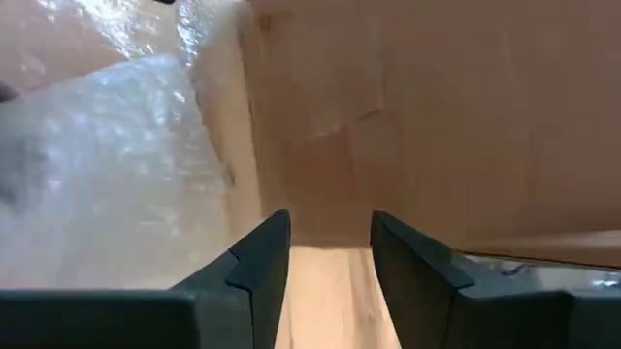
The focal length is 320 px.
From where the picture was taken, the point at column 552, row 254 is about 14.1 cm away.
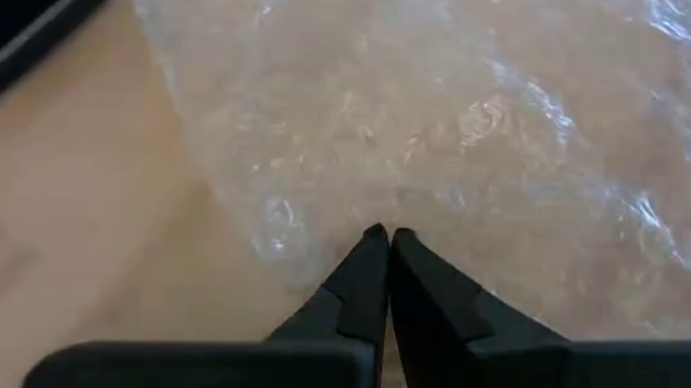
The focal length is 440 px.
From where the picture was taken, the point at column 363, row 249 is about 9.3 cm away.
